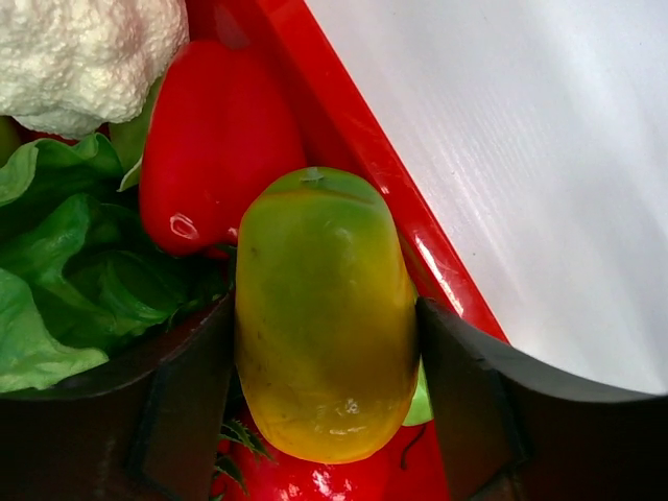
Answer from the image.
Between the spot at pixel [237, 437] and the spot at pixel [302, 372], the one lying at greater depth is the spot at pixel [237, 437].
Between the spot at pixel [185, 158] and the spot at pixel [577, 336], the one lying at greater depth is the spot at pixel [577, 336].
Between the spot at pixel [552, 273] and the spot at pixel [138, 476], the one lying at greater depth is the spot at pixel [552, 273].
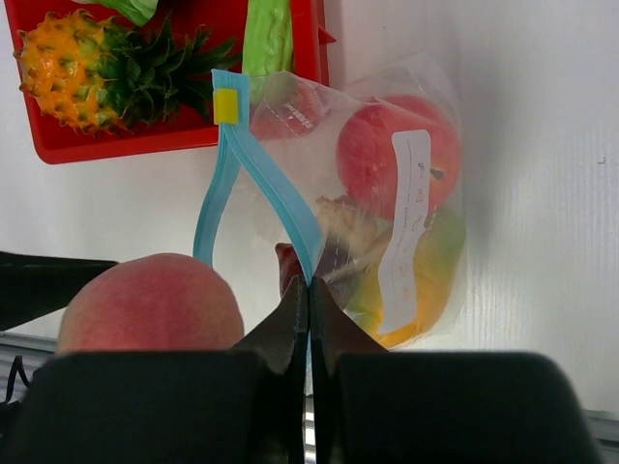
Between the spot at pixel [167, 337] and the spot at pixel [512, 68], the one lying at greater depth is the spot at pixel [512, 68].
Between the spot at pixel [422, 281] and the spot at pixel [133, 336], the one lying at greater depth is the spot at pixel [422, 281].
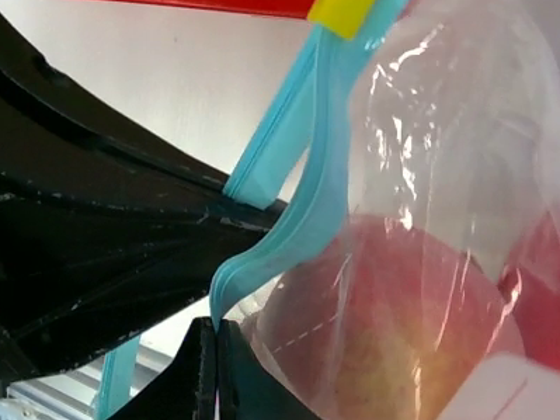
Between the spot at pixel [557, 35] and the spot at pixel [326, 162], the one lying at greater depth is the spot at pixel [557, 35].
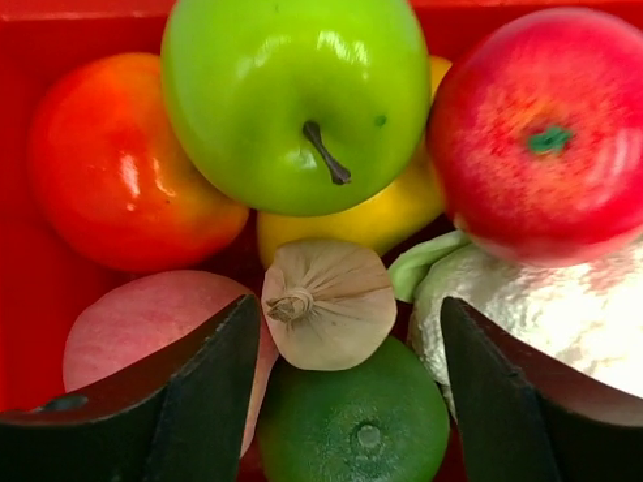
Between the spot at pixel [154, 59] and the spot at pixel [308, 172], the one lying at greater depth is the spot at pixel [154, 59].
